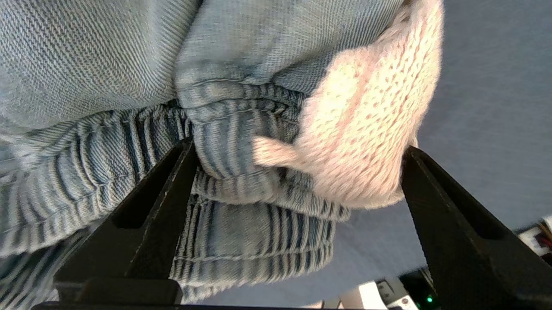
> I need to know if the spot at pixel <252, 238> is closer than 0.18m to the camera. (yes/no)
yes
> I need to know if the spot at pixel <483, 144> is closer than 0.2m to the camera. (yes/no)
yes
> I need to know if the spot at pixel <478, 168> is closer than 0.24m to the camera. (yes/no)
yes
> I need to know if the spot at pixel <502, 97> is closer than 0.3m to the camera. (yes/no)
yes
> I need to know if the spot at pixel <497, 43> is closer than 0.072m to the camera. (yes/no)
no
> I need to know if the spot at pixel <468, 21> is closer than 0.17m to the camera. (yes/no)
yes
